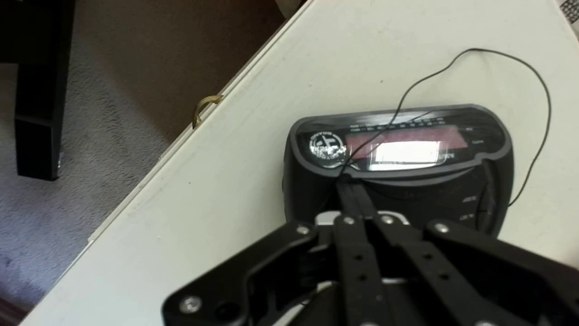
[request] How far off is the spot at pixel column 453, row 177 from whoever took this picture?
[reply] The depth is 18.2 centimetres.
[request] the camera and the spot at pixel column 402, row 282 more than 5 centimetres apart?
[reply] Yes.
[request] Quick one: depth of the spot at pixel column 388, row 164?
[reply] Depth: 18.0 centimetres.
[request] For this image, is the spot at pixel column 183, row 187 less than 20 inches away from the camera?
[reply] Yes.
